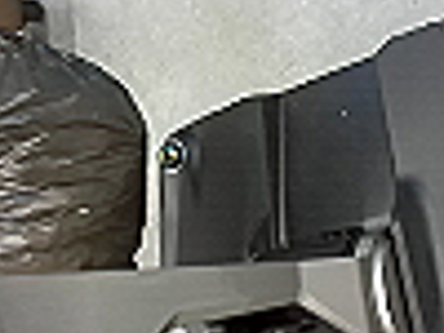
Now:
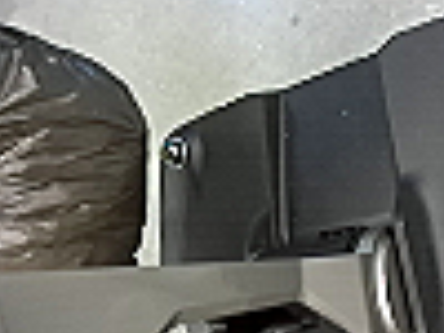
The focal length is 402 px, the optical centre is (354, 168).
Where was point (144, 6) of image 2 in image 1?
out of view
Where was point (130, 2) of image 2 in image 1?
out of view
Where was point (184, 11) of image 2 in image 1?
out of view
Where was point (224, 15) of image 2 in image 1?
out of view
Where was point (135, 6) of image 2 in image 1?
out of view
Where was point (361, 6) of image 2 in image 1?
out of view
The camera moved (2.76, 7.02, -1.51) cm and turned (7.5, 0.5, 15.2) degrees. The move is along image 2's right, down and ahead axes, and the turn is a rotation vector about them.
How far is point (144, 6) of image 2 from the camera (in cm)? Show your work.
Match in image 1: out of view, so can't triangulate
Depth by eye ~ 111.1 cm
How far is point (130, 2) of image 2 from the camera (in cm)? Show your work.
Match in image 1: out of view, so can't triangulate
Depth by eye ~ 114.0 cm
